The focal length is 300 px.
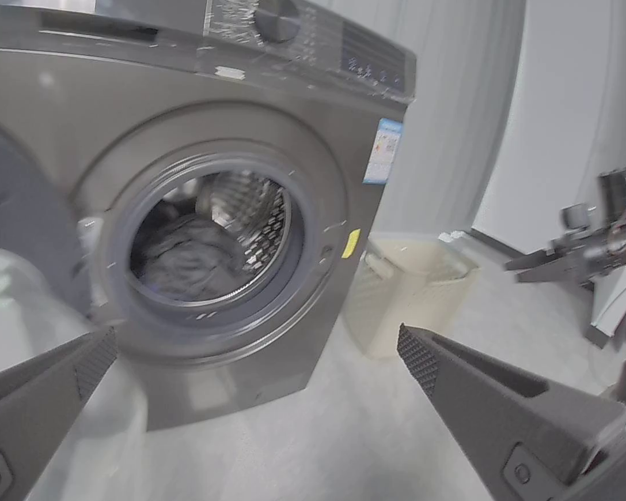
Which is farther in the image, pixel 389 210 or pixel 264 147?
pixel 389 210

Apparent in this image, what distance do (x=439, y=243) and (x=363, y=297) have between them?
392 mm

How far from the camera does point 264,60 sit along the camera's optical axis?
0.29 meters

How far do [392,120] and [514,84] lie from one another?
2.32m

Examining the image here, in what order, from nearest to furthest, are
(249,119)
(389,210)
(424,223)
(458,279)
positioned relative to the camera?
(249,119) → (458,279) → (389,210) → (424,223)

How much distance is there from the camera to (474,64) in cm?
149.9

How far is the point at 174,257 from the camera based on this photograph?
0.54 m

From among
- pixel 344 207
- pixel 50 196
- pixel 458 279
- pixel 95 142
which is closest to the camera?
pixel 50 196

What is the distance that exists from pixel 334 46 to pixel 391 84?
0.13 metres

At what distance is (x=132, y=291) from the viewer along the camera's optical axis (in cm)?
37.0

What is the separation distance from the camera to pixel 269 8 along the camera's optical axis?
10.05 inches

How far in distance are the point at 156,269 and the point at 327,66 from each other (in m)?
0.48

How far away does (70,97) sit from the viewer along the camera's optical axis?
19.9 centimetres

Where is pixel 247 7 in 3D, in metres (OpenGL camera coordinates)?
(-0.061, 0.260, -0.250)

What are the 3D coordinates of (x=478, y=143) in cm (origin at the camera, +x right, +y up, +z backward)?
(119.6, 68.5, -193.5)

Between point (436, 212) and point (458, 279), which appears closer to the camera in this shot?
point (458, 279)

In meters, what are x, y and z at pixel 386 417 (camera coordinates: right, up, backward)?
(0.213, -0.466, -0.813)

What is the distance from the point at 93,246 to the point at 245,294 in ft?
1.04

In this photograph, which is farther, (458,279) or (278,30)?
(458,279)

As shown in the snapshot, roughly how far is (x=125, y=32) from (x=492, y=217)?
2.72 metres

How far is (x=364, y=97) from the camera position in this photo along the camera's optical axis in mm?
411

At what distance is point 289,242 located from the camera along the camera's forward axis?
54.3 centimetres

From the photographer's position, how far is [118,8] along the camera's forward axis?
17.5 cm
